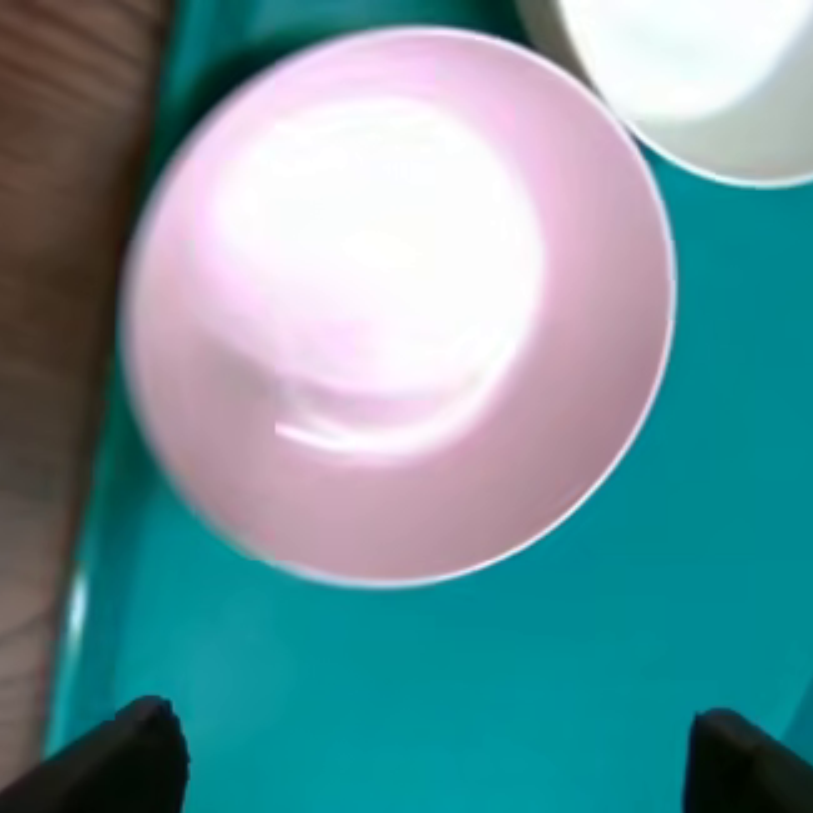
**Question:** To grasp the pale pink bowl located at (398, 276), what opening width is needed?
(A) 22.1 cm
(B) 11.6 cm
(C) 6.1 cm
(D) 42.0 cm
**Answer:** B

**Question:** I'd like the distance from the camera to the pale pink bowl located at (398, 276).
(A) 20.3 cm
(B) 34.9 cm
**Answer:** A

